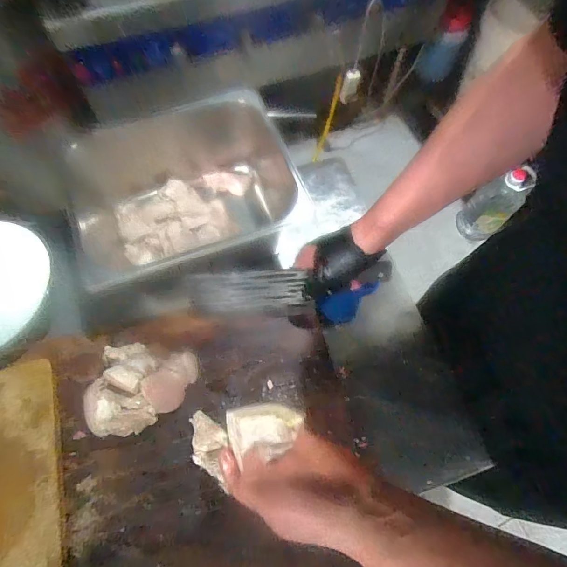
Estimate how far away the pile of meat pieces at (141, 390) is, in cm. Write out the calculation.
Opposite edges: (91, 382), (195, 382)
Actual size ≈ 13.7 cm
Size in the image = 195 - 91 = 104 px
Focal length ≈ 360 px
Distance from the camera = focal length · actual size / size in the image = 360 · 13.7 / 104 = 47.4 cm
